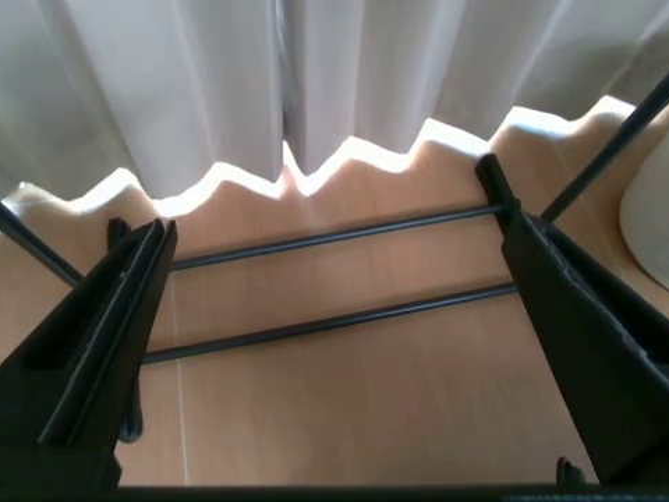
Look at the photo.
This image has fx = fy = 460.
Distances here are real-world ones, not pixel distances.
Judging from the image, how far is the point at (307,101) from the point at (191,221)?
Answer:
34.8 cm
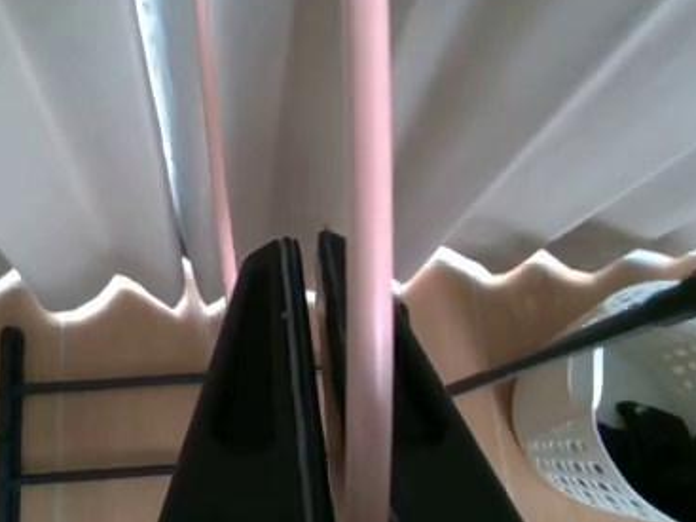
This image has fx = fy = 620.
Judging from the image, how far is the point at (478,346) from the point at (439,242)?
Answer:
36.0 cm
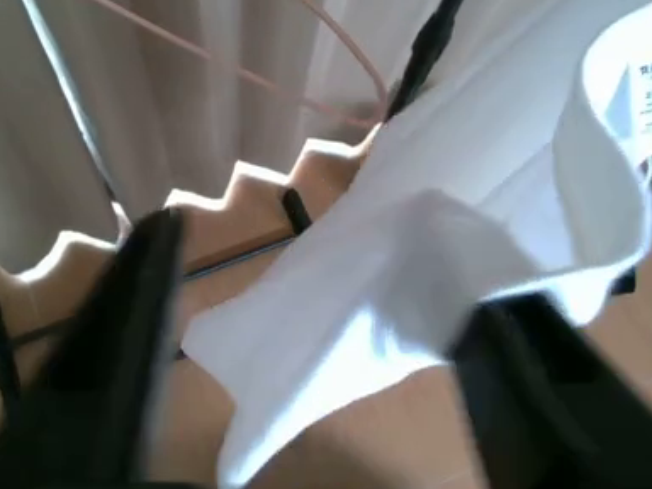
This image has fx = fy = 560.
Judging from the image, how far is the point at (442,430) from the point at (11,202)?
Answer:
102.7 cm
